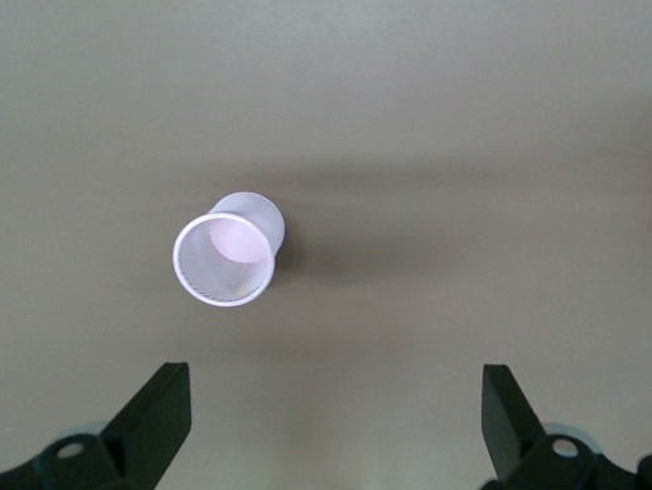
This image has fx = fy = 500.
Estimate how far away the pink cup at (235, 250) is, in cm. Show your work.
True size ≈ 11.9 cm
Edges: (185, 287), (281, 217)
Size in pixels = √((281 - 185)² + (287 - 217)²) = 119 px
Distance = focal length · true size / size in pixels = 500 · 11.9 / 119 = 50.0 cm
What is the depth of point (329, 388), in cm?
59.5
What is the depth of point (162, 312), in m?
0.567
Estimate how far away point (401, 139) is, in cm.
52.5
